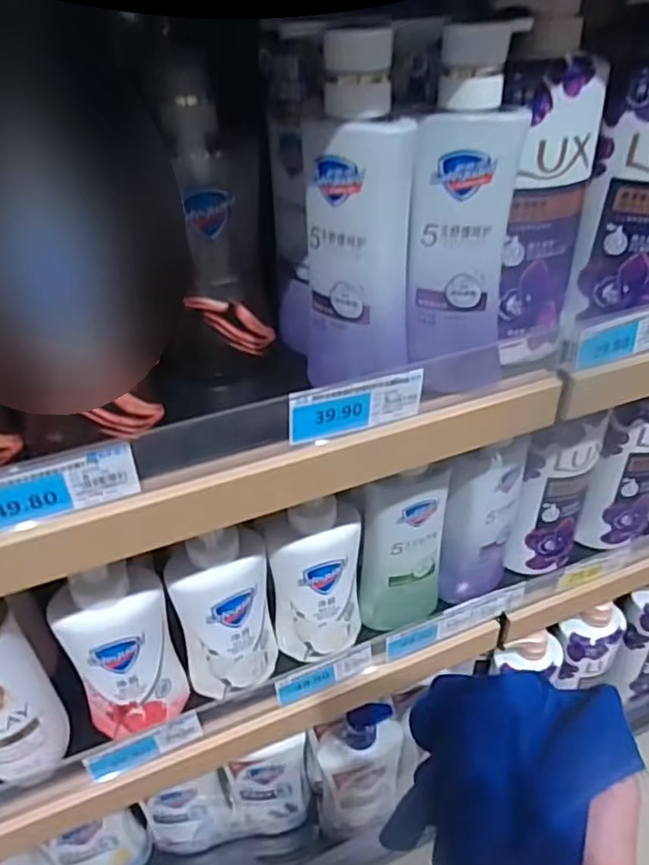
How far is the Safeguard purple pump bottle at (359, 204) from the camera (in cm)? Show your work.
Endpoints: (359, 27), (359, 379)
Actual span ≈ 22.1 cm
Apparent span = 379 - 27 = 352 px
Focal length ≈ 630 px
Distance = focal length * actual span / apparent span = 630 * 22.1 / 352 = 39.6 cm
